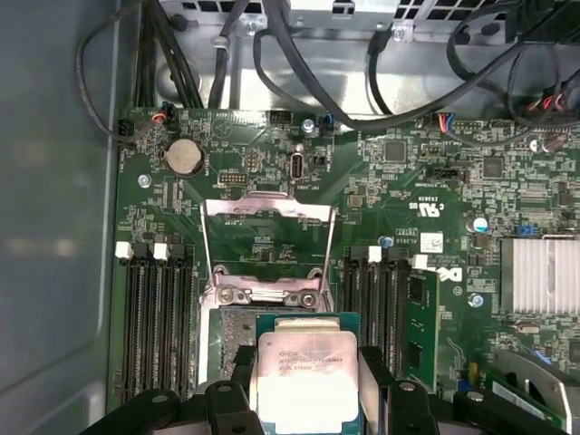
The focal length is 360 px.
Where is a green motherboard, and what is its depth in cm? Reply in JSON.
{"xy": [408, 190], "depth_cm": 21.0}
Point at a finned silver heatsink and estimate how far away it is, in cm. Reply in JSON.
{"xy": [540, 269], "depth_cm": 19.6}
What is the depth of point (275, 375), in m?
0.154
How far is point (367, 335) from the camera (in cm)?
20.4
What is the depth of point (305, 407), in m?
0.153
